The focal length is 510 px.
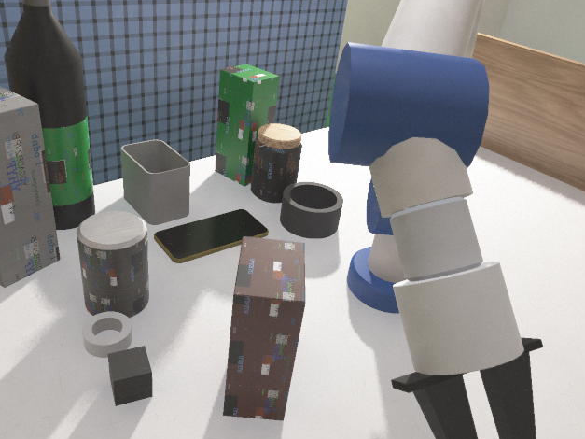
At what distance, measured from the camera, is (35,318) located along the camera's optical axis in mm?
585

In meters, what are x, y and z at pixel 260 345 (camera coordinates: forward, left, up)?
(0.456, 0.028, -0.112)

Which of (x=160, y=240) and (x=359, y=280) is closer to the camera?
(x=359, y=280)

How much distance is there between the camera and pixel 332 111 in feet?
1.29

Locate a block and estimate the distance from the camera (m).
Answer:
[130,375], 0.491 m

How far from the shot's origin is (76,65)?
2.096 feet

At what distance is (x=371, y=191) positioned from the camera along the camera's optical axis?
2.153 ft

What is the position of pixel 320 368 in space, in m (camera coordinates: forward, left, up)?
(0.577, -0.031, -0.167)

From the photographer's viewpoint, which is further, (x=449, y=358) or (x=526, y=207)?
(x=526, y=207)

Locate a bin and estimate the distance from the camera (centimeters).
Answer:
(156, 189), 73.8 centimeters

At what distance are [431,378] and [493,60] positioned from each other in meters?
0.99

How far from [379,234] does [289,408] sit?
9.64 inches

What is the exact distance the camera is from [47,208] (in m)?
0.63

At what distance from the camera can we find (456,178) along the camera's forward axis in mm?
337

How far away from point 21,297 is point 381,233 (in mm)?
438

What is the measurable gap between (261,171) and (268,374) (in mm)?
427

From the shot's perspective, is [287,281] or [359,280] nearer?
[287,281]

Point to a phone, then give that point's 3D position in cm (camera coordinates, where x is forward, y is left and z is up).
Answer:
(208,235), at (75.1, 12.3, -2.4)

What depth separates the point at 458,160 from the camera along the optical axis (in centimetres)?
34.2

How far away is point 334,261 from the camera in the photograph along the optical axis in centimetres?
75.2

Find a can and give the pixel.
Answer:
[114, 262]
